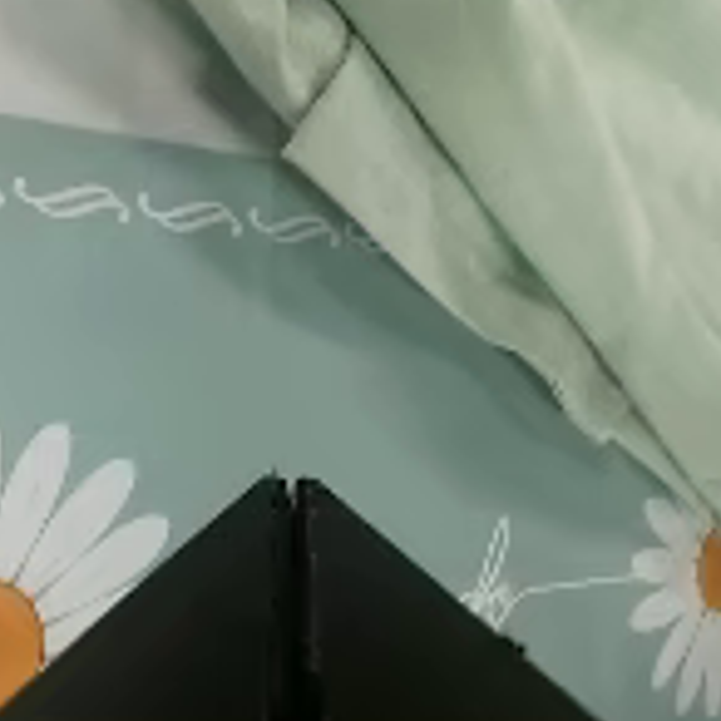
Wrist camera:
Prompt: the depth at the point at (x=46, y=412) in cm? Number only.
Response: 29.2

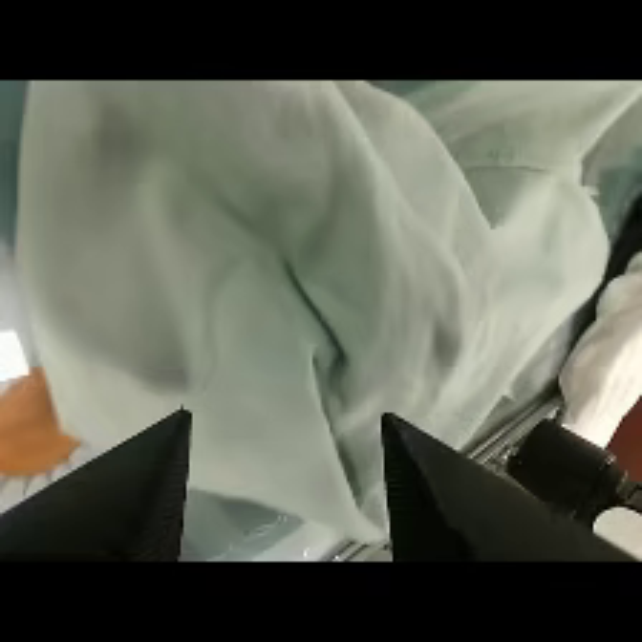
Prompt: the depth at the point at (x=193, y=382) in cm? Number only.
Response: 25.0

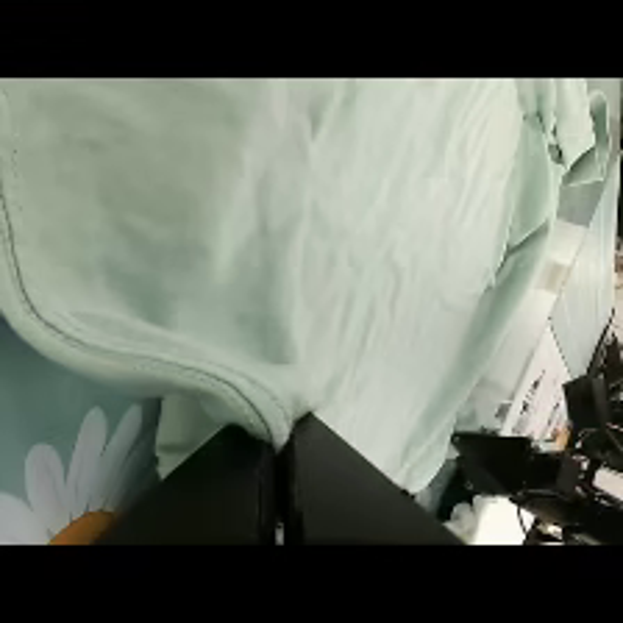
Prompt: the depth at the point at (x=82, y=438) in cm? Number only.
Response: 22.6

